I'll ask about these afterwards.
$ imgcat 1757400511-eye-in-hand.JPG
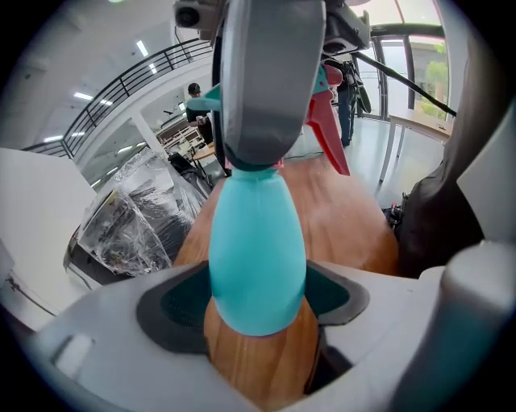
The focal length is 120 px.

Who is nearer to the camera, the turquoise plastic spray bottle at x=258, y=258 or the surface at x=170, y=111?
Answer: turquoise plastic spray bottle at x=258, y=258
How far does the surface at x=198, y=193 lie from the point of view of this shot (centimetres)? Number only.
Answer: 93.0
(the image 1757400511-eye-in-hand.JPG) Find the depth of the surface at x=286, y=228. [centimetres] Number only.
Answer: 5.9
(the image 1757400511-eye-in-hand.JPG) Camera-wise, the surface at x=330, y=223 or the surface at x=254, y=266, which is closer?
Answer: surface at x=254, y=266
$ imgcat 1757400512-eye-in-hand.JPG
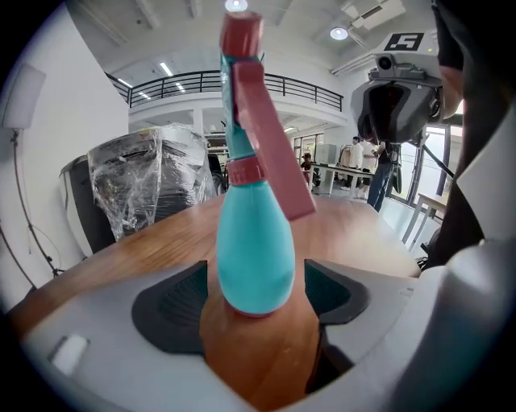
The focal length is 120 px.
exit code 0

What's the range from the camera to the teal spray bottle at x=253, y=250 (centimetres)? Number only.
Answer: 6.9
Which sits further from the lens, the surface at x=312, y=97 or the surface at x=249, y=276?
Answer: surface at x=312, y=97
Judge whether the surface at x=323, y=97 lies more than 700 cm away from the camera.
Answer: nope
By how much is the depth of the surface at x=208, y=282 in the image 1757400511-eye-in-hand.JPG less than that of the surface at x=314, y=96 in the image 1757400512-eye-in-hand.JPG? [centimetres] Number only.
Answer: 295.6
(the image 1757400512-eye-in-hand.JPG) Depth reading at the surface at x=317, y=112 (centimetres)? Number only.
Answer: 313.6
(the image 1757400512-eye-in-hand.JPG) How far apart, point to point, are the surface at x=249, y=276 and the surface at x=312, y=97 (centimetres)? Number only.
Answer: 491.2
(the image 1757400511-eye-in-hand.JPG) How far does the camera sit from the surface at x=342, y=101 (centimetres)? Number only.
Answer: 129.1
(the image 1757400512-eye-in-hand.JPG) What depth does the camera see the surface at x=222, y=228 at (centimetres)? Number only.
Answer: 7.6
